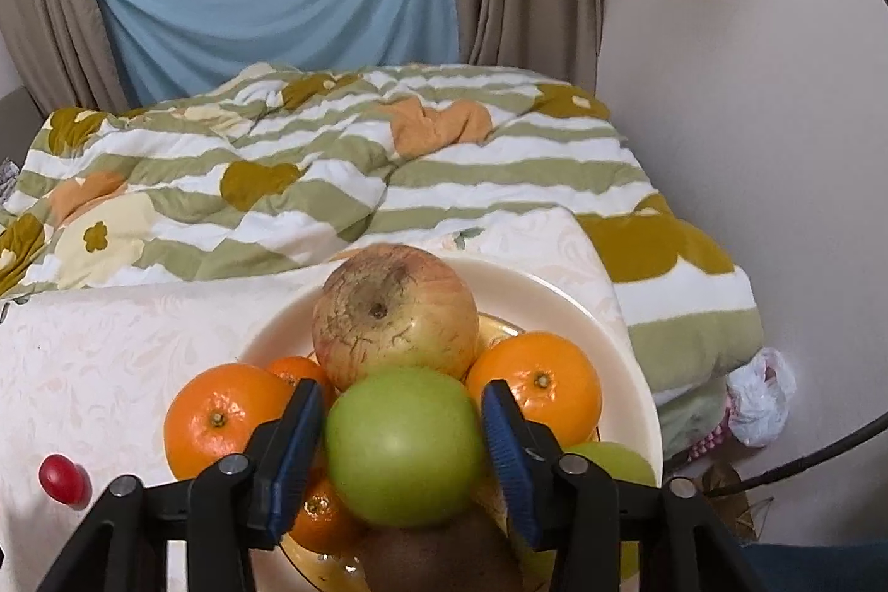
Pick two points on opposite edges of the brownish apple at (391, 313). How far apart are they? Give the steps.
True size ≈ 6.6 cm
Opposite edges: (313, 322), (475, 305)
Size in the image = sqrt((475 - 313)^2 + (322 - 305)^2) = 163 px
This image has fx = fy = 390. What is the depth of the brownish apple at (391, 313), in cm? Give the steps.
Distance from the camera = focal length * true size / size in the image = 390 * 6.6 / 163 = 15.8 cm
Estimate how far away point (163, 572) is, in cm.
5.4
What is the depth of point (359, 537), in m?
0.126
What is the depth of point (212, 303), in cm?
24.4
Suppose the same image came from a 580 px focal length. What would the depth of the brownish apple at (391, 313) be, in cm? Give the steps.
Distance from the camera = focal length * true size / size in the image = 580 * 6.6 / 163 = 23.5 cm
